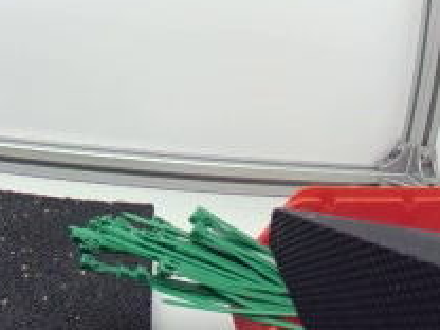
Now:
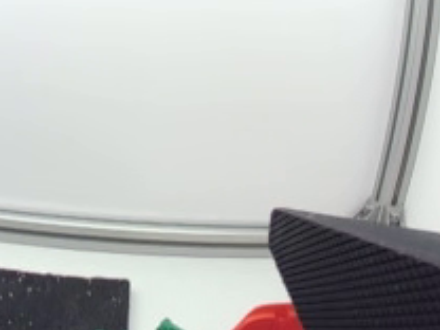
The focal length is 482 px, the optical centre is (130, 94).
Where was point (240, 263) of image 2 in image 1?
[264, 199]
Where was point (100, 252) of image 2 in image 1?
[119, 185]
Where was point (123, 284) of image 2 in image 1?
[147, 208]
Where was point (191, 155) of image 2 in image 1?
[215, 89]
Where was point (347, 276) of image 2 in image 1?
on the gripper
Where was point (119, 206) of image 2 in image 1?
[140, 142]
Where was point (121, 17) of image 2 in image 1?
out of view
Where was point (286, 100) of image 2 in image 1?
[311, 36]
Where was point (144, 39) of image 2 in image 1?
out of view
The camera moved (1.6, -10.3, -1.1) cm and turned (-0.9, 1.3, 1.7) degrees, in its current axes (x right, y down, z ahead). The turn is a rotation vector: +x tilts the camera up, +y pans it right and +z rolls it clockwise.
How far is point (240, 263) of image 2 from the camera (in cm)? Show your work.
Match in image 1: (264, 199)
Lens distortion: too large to triangulate
Depth ~ 61.4 cm
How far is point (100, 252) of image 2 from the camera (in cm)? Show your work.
Match in image 1: (119, 185)
Lens distortion: too large to triangulate
Depth ~ 62.2 cm
